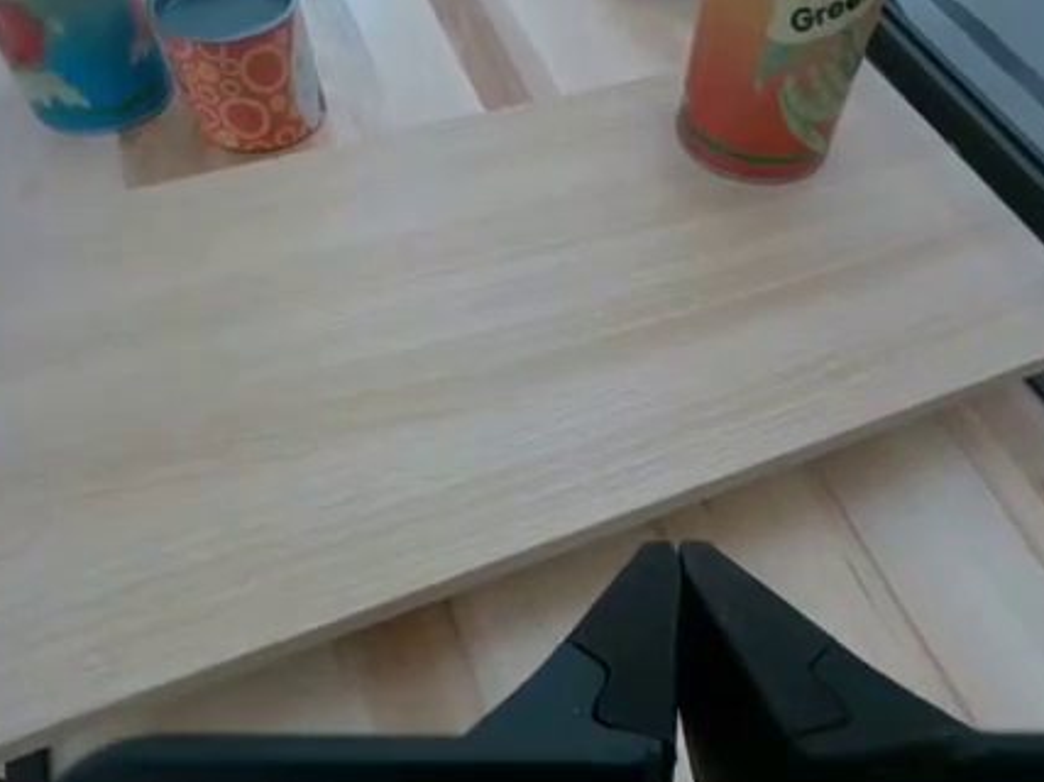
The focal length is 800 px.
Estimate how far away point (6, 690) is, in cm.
20.6
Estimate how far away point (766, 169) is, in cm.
32.4
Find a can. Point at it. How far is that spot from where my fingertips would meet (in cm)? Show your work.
Where the fingertips would meet: at (679, 578), depth ≈ 10.9 cm
Can: at (778, 47), depth ≈ 28.0 cm
Ahead = object depth - fingertip depth = 28.0 - 10.9 = 17.1 cm
Right of the fingertips ≈ 5.2 cm
Down from the fingertips ≈ -15.8 cm
Total distance = √(ahead² + right² + down²) = √(17.1² + 5.2² + (-15.8)²) = 23.9 cm
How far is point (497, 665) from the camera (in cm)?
26.0
